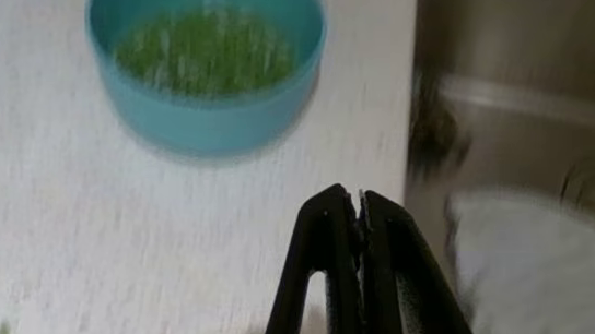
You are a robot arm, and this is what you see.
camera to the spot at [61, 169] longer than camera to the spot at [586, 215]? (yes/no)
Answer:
No
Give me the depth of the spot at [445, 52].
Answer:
I'd say 59.0 centimeters.
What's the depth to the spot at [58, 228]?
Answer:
Its depth is about 31.5 centimeters.
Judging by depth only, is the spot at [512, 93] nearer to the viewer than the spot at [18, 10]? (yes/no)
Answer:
No
